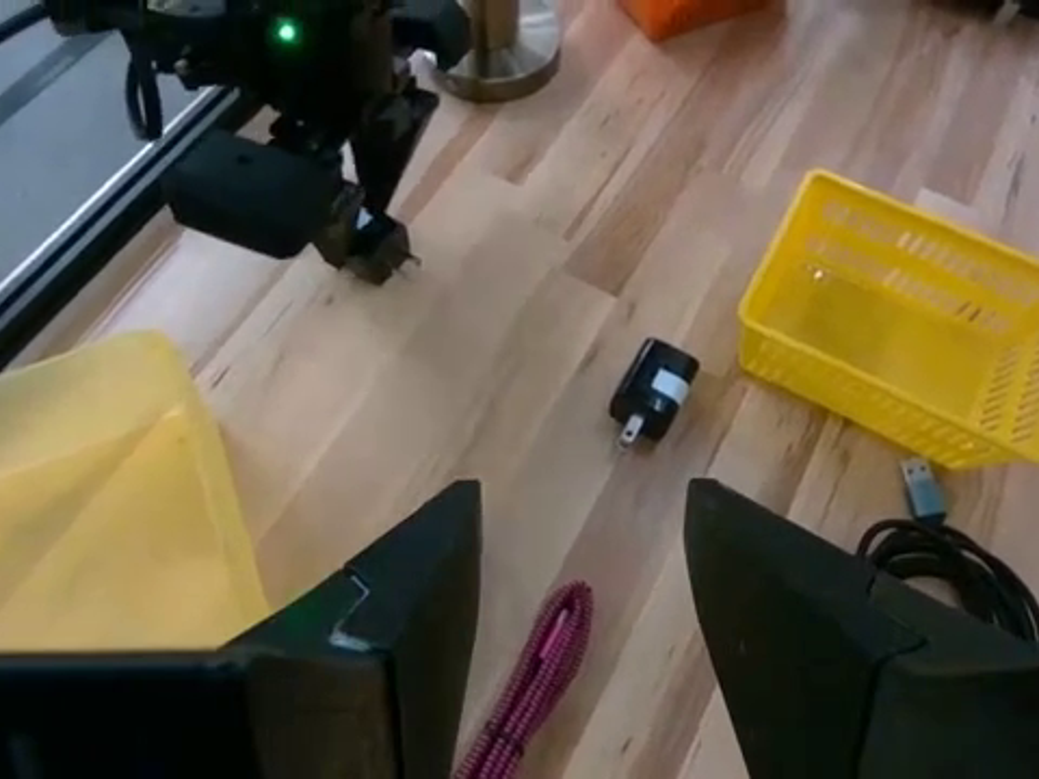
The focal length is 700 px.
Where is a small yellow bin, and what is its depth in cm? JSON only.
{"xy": [914, 325], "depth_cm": 41.3}
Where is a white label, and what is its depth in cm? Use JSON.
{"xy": [669, 386], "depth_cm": 35.6}
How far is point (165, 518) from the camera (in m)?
0.352
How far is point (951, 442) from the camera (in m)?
0.342
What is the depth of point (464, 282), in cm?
41.9
